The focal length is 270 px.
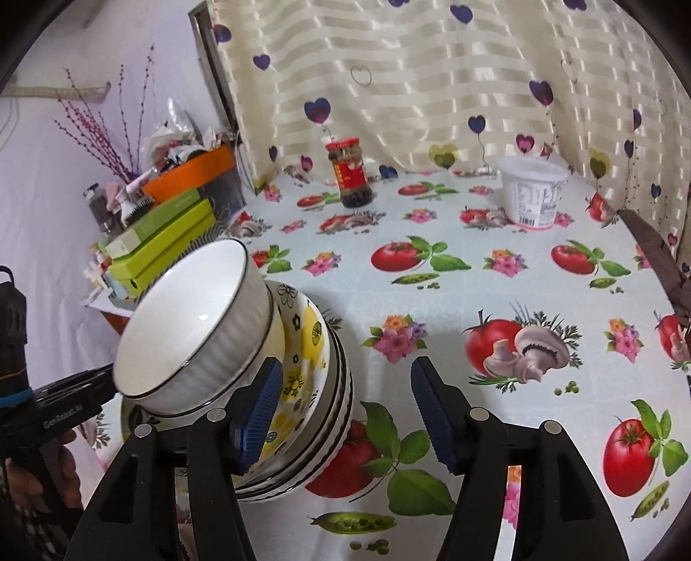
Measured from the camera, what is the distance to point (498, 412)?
0.16 metres

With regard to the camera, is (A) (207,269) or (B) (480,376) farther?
(B) (480,376)

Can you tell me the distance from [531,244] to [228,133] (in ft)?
2.55

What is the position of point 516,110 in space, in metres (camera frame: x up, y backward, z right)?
(0.402, -0.386, 0.378)

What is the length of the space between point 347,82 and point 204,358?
0.60m

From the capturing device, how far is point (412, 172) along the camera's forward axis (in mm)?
592

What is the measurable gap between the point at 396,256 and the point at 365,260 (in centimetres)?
4.2

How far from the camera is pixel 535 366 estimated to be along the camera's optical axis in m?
0.17

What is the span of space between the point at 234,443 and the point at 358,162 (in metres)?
0.49

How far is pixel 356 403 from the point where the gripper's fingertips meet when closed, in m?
0.09

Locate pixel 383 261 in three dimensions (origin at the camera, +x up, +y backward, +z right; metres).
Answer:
(0.041, -0.342, 0.050)

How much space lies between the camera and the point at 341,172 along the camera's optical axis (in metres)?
0.46

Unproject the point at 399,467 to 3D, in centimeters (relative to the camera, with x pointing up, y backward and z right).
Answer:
(-12.1, -15.3, 3.8)

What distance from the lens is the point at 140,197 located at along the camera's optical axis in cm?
67.9

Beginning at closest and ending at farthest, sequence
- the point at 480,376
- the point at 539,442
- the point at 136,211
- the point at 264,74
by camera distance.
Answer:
the point at 539,442, the point at 480,376, the point at 264,74, the point at 136,211

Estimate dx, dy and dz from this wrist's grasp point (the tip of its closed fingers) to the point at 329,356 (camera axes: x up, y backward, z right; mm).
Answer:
(1, -17, -10)

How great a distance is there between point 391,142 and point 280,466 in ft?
2.04

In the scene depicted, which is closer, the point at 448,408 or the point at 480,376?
the point at 448,408

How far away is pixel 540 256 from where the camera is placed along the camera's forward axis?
0.890ft

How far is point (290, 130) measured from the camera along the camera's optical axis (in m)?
0.57

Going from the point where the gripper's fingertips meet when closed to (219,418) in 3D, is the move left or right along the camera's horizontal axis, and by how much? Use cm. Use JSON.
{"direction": "left", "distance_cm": 4.1}

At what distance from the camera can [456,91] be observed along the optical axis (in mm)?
402

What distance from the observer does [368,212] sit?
1.568 feet

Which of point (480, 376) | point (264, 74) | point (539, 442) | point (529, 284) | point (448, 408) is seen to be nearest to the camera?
point (539, 442)

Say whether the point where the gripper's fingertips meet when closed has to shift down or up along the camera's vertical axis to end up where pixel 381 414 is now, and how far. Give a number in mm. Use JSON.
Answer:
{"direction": "down", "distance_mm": 57}

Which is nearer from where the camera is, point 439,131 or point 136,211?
point 439,131

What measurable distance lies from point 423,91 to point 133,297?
0.78 meters
